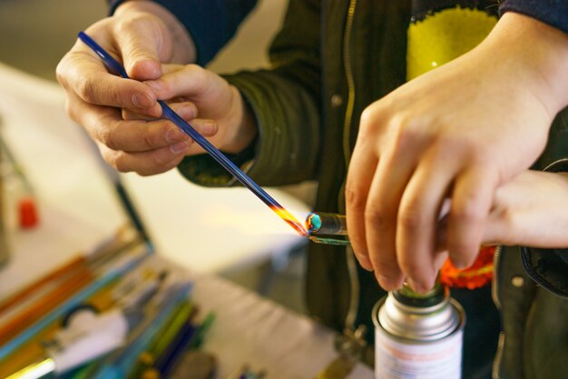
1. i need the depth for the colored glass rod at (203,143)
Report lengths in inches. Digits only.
24.7
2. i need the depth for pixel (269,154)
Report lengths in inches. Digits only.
30.9
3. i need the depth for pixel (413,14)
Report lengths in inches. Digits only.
25.2
